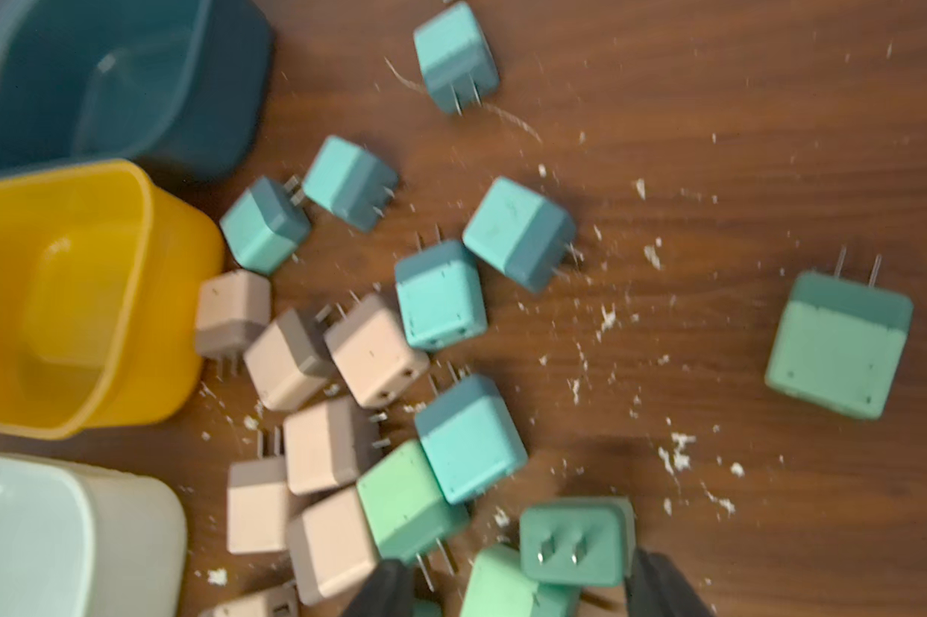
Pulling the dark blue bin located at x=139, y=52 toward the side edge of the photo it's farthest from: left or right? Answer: Right.
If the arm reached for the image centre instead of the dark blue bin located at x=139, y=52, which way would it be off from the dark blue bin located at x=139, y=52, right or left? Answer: Right.
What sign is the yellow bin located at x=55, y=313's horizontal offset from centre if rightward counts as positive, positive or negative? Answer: Negative.
